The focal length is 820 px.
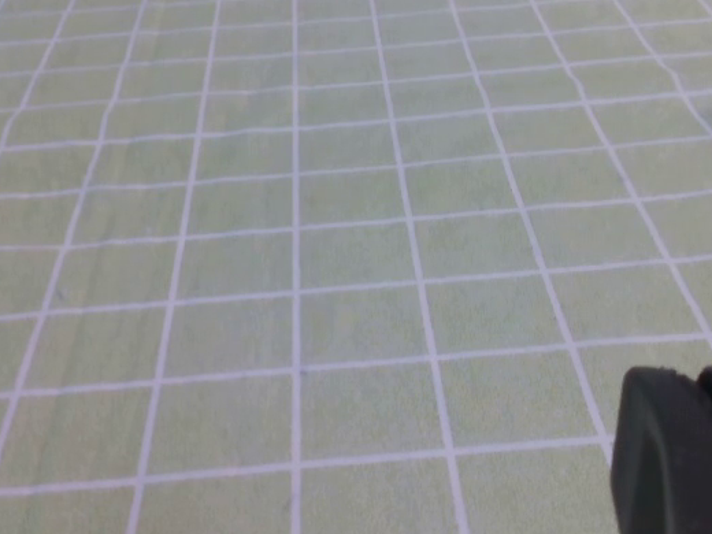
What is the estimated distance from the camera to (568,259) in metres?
0.34

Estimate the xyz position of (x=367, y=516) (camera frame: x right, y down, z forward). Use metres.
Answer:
(0.004, 0.077, 0.255)

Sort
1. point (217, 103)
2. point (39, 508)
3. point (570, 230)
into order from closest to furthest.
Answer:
point (39, 508) → point (570, 230) → point (217, 103)

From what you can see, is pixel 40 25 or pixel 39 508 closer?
pixel 39 508

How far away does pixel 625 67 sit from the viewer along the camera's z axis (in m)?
0.46

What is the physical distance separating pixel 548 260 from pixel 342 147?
12.8 cm

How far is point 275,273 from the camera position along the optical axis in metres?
0.34

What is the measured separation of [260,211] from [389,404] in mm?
129

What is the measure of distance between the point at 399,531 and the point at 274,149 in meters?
0.22

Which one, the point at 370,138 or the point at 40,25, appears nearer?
the point at 370,138

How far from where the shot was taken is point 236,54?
19.77 inches

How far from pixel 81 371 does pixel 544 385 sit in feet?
0.55

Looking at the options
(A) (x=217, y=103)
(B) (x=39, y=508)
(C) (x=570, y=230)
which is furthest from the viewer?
(A) (x=217, y=103)

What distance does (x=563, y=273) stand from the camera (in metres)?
0.33

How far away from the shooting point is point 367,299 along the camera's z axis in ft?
1.08

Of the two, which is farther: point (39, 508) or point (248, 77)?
point (248, 77)

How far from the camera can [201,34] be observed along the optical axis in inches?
20.68

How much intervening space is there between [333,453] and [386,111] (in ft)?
0.73

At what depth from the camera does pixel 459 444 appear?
0.897 ft

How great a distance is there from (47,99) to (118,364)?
8.90 inches

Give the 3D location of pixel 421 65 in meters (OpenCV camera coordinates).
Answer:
(0.038, -0.117, 0.477)

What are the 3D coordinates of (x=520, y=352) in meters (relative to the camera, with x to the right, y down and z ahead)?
(0.060, 0.031, 0.302)

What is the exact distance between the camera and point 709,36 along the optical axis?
47.9 centimetres
